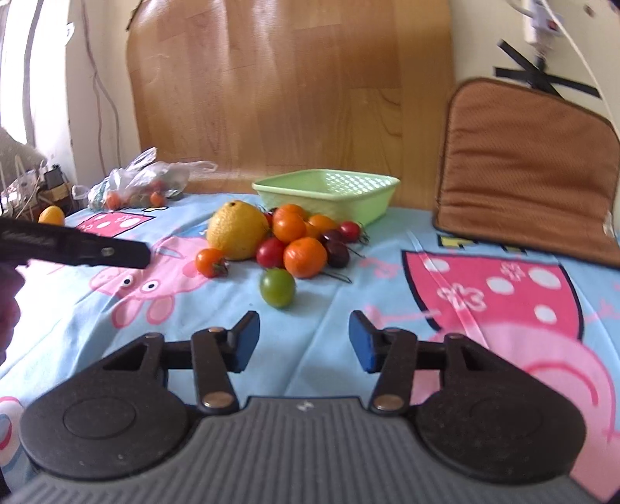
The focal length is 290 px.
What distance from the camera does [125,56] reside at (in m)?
0.55

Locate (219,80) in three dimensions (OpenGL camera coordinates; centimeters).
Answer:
(-17.3, 35.0, -50.9)

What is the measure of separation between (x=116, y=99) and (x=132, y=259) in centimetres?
78.5

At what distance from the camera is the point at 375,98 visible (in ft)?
1.39

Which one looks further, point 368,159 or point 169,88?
point 169,88

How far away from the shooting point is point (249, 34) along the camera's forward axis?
43.5 cm

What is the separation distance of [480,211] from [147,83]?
31.09 inches

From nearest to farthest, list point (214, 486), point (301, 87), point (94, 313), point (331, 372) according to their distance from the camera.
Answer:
point (214, 486) < point (331, 372) < point (94, 313) < point (301, 87)

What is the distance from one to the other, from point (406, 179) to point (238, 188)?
335 millimetres

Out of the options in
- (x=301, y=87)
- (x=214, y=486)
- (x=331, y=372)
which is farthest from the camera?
(x=301, y=87)

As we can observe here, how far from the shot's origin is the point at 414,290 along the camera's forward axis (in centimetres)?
23.1

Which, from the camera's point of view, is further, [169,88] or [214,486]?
[169,88]

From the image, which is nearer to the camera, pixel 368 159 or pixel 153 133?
pixel 368 159

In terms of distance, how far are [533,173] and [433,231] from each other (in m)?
0.23

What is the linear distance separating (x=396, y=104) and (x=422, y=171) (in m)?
0.12

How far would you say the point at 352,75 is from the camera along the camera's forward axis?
41.0 centimetres

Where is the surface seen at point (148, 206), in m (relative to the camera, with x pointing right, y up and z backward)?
(-0.312, 0.086, -0.524)

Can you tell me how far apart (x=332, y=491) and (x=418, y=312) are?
0.628ft

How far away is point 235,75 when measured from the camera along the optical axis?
0.49 meters

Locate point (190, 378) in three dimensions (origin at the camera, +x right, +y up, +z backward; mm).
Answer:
(-67, -78, -152)

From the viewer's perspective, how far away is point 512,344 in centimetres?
15.8

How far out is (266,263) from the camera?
271mm

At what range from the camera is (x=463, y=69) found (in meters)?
0.34
